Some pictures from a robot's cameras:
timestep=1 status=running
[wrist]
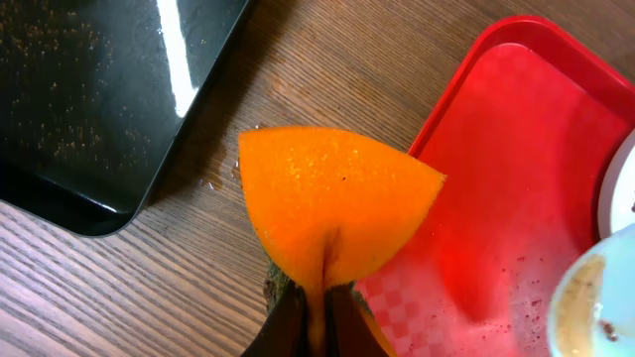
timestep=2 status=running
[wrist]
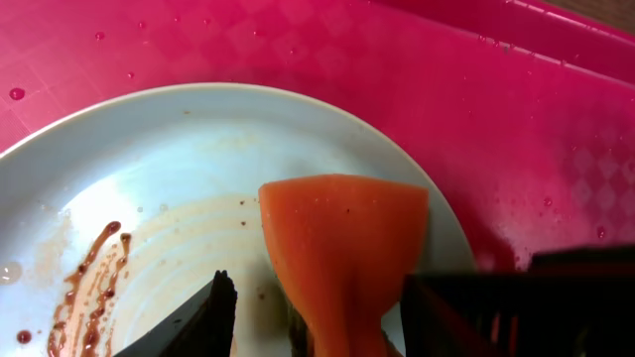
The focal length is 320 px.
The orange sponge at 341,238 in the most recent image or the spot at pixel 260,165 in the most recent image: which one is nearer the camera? orange sponge at 341,238 in the most recent image
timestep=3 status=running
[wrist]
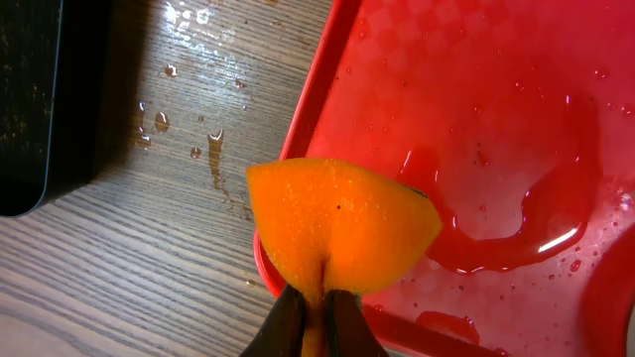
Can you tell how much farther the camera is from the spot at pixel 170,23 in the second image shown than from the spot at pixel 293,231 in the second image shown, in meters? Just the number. 0.027
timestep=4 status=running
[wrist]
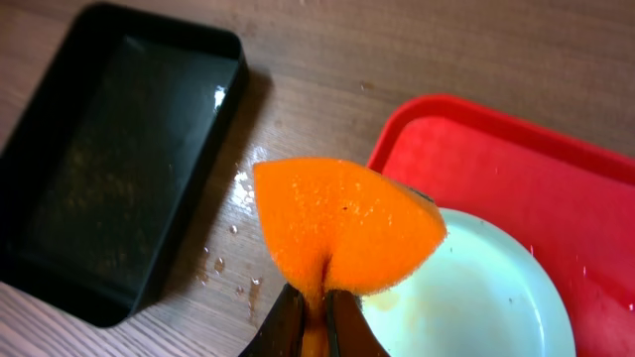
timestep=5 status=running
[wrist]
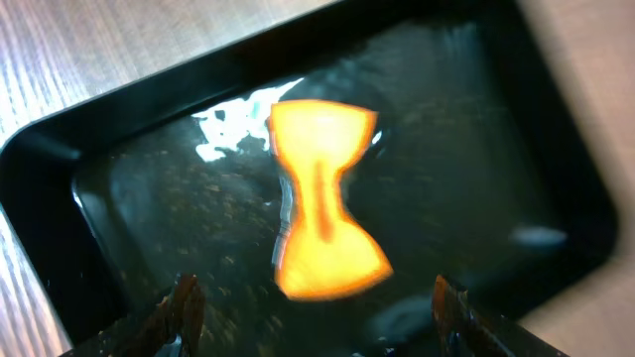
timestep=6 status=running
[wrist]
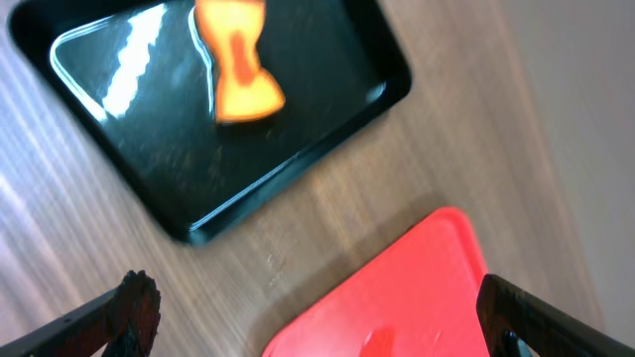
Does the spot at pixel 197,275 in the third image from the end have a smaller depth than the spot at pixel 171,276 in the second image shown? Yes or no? no
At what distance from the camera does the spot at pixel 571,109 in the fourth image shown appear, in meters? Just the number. 0.277
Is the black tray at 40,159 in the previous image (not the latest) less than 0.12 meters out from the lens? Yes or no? no
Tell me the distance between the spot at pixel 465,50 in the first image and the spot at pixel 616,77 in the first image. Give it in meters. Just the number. 0.114
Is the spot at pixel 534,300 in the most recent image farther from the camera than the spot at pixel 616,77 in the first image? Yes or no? no
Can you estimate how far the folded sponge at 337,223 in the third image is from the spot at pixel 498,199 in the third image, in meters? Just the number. 0.154
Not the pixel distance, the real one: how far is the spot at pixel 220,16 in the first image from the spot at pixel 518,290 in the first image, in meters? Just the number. 0.296
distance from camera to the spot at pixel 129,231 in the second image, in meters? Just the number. 0.112
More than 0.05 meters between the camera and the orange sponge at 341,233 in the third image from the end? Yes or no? yes
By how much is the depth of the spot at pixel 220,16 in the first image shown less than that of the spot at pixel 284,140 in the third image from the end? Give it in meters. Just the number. 0.090
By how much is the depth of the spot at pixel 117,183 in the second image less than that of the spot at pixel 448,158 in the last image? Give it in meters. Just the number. 0.289
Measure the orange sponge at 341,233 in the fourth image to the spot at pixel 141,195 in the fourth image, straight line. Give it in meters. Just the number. 0.275
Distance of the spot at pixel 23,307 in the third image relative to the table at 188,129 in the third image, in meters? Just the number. 0.186
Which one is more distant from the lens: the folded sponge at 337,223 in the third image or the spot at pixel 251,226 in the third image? spot at pixel 251,226 in the third image
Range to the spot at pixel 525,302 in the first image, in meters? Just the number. 0.249
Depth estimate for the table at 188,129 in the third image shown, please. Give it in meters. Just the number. 0.207
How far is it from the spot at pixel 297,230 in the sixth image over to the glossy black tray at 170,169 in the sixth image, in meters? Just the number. 0.125
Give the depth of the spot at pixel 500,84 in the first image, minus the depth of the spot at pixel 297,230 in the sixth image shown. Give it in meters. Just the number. -0.069
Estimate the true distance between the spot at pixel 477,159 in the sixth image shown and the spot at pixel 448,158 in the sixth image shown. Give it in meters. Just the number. 0.055
